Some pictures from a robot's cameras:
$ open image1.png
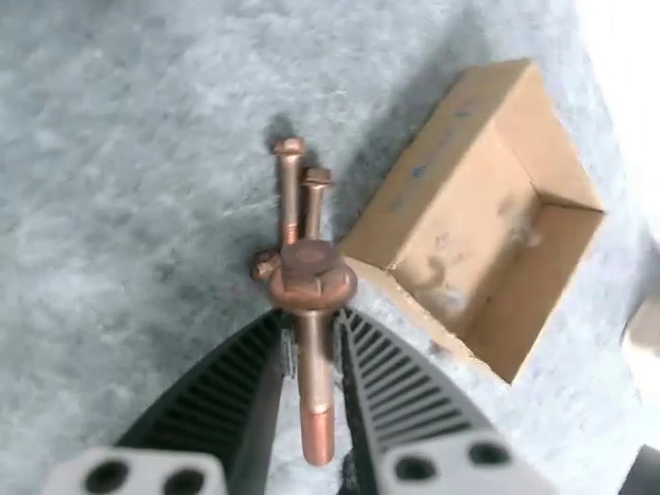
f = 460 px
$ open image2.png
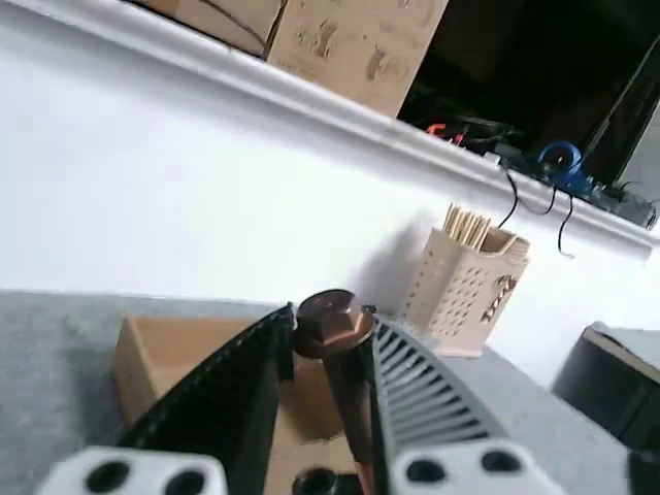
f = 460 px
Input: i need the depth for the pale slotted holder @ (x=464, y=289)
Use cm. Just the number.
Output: 60.6
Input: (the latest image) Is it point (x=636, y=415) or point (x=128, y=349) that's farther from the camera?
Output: point (x=636, y=415)
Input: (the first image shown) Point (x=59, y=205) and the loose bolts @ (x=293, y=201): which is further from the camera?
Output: loose bolts @ (x=293, y=201)
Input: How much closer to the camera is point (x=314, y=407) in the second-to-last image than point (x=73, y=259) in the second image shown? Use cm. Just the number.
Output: 32.2
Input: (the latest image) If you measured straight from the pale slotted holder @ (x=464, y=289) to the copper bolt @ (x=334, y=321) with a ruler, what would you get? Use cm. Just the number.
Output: 52.8
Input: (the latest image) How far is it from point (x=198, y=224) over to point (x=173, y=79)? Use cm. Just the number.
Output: 14.9
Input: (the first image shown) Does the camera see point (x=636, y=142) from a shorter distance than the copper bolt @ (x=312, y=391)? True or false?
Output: False.
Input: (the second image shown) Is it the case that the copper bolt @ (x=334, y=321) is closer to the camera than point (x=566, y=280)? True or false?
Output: True.
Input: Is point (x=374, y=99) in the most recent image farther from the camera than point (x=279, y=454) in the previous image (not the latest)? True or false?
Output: True.
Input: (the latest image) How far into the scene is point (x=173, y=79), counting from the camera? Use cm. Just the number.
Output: 42.3
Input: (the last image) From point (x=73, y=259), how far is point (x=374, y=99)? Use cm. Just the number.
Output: 36.5
